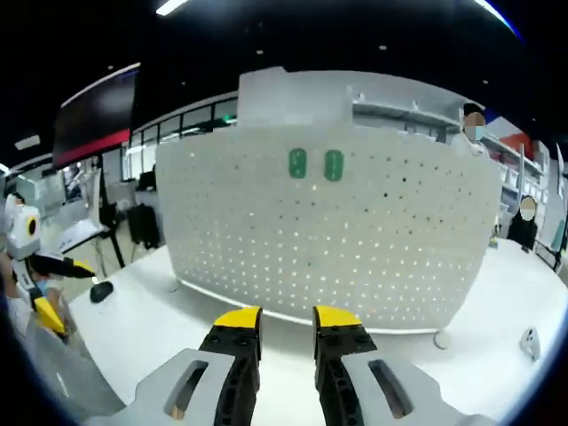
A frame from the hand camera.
Of pixel column 402, row 157 and pixel column 258, row 284, the lower depth value goes to pixel column 402, row 157.
Of pixel column 423, row 170 and pixel column 339, row 99, the lower depth value goes to pixel column 423, row 170.
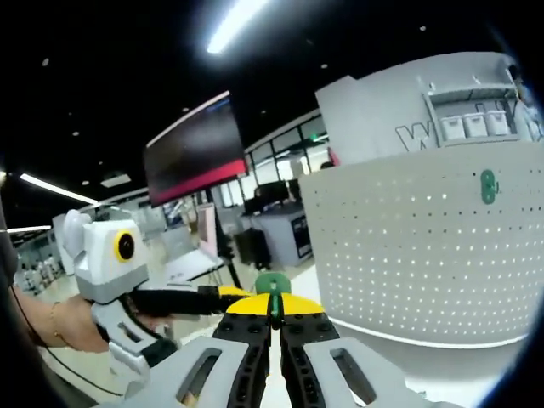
Of pixel column 272, row 253 and pixel column 389, row 238, the lower depth value goes to pixel column 389, row 238.
Of pixel column 374, row 294 and pixel column 336, row 126, the lower depth value goes to pixel column 374, row 294.
